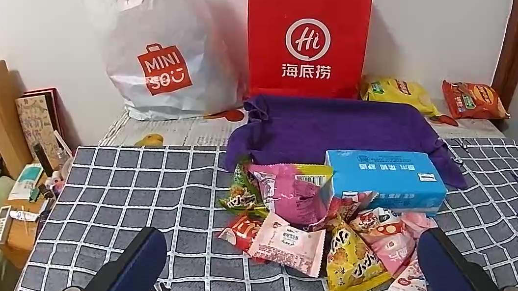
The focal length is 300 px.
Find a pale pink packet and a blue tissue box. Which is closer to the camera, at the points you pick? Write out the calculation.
Pale pink packet: at (277, 242), depth ≈ 31.1 cm
Blue tissue box: at (405, 180), depth ≈ 36.3 cm
Comparison: 31.1 < 36.3
Closer to the camera: pale pink packet
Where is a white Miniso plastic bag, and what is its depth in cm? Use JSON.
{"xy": [165, 58], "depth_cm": 49.7}
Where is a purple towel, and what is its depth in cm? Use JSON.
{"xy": [286, 129], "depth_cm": 55.4}
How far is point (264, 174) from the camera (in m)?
0.361
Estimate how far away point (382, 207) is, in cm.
36.4
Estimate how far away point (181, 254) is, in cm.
31.4
